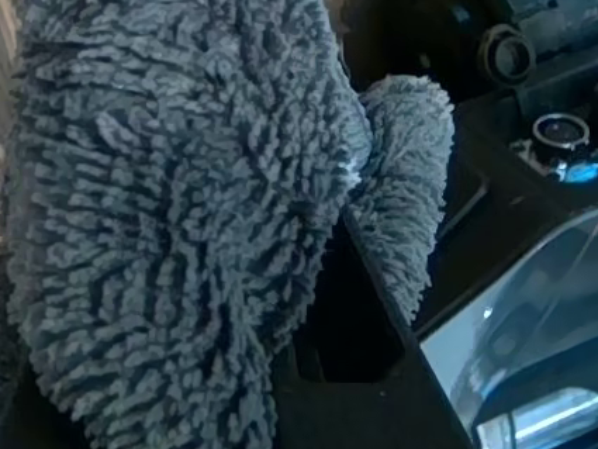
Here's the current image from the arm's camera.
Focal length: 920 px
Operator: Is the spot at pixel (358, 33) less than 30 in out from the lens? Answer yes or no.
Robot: Yes.
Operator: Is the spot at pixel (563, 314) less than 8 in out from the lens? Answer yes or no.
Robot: No.
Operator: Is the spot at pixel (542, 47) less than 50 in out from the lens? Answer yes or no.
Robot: Yes.
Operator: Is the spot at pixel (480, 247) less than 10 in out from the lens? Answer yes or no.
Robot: No.
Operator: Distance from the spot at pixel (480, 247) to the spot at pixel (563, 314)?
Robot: 0.067 m.
